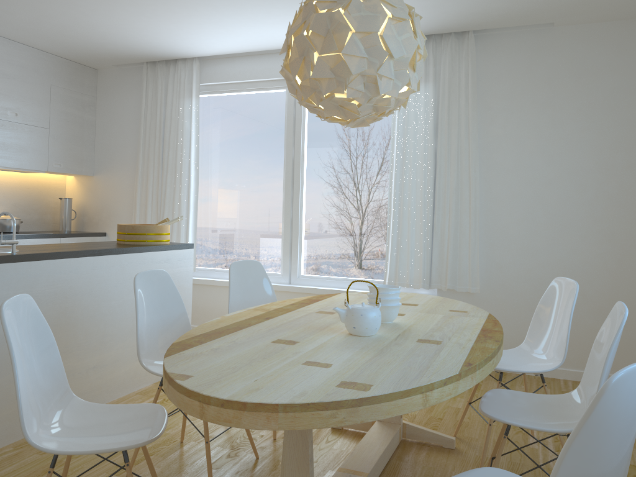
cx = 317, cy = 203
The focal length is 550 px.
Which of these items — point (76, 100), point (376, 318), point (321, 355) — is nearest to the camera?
point (321, 355)

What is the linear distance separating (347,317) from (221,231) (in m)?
3.46

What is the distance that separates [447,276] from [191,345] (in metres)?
2.87

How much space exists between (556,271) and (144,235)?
3.09 metres

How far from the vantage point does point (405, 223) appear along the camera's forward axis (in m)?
4.55

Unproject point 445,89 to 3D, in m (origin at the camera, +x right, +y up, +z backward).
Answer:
(1.05, 0.94, -4.50)

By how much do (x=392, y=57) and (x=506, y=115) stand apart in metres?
2.50

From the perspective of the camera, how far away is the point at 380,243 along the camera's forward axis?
482 centimetres

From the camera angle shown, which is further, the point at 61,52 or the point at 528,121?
the point at 61,52

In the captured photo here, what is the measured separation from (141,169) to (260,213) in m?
1.38

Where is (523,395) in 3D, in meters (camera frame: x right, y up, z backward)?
(0.85, -0.79, -2.27)

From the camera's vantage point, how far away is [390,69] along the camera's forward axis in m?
2.20

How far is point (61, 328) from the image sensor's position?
10.0 ft

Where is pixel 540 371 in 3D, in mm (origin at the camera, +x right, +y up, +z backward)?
(1060, -799, -2624)

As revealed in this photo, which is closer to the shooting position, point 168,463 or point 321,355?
point 321,355

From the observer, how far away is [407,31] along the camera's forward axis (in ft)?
7.34

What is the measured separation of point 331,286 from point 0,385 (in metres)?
2.80

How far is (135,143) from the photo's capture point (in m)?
5.73

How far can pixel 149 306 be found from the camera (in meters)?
2.63

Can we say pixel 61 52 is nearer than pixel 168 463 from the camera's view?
No

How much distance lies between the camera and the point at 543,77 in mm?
4282

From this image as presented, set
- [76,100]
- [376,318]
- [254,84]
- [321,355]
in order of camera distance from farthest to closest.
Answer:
[76,100], [254,84], [376,318], [321,355]

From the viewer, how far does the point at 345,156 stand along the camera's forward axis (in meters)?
4.96
